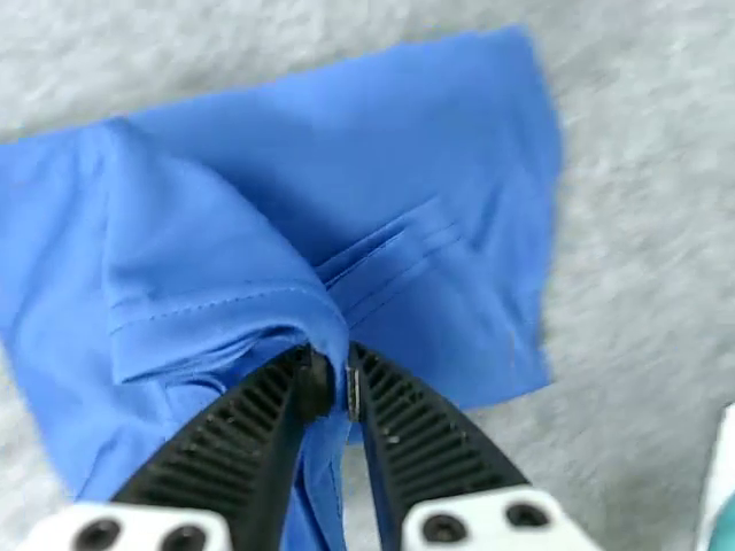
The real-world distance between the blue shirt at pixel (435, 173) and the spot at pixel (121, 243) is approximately 12cm.
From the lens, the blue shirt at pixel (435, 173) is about 20cm away.
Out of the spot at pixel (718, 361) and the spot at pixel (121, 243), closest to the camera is the spot at pixel (121, 243).
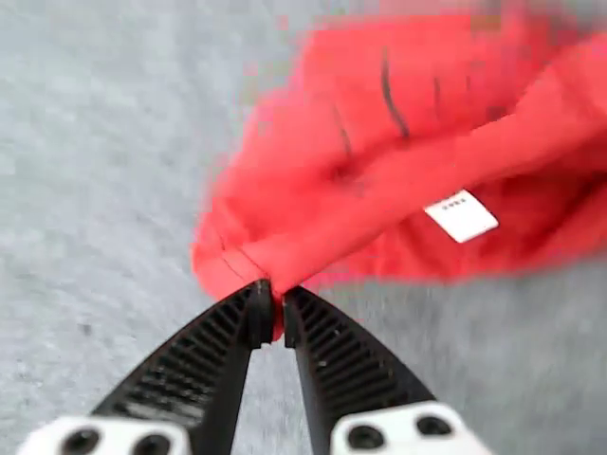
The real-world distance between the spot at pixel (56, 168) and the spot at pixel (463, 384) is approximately 28cm.
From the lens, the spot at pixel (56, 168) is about 28cm away.
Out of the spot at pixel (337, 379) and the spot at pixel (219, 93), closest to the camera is the spot at pixel (337, 379).
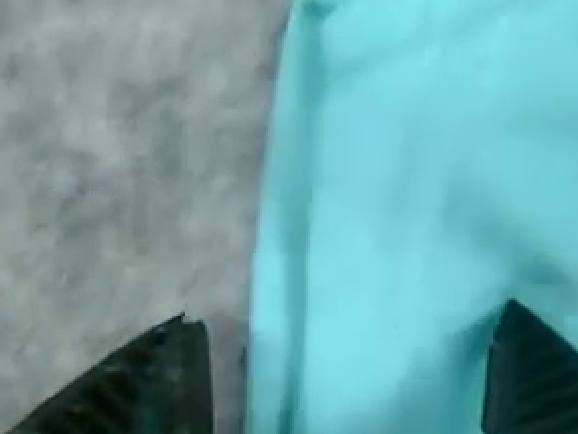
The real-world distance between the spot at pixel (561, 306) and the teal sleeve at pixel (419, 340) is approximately 2cm.
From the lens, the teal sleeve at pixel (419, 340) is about 13cm away.
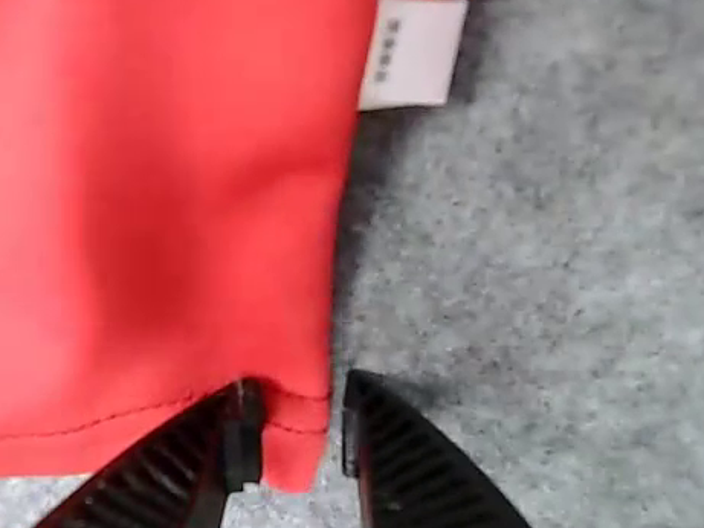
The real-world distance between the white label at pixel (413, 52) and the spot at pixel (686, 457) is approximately 8cm.
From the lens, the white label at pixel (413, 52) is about 9cm away.
